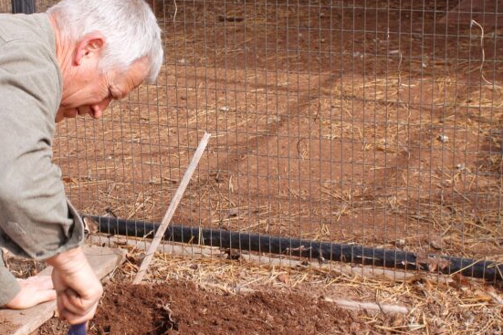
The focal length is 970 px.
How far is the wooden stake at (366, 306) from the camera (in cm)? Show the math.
Edge pixels: (325, 302), (409, 311)
Actual span: about 35.3 cm
Span in the image = sqrt((409 - 325)^2 + (311 - 302)^2) = 84 px
Depth = focal length * actual span / span in the image = 970 * 35.3 / 84 = 407.6 cm
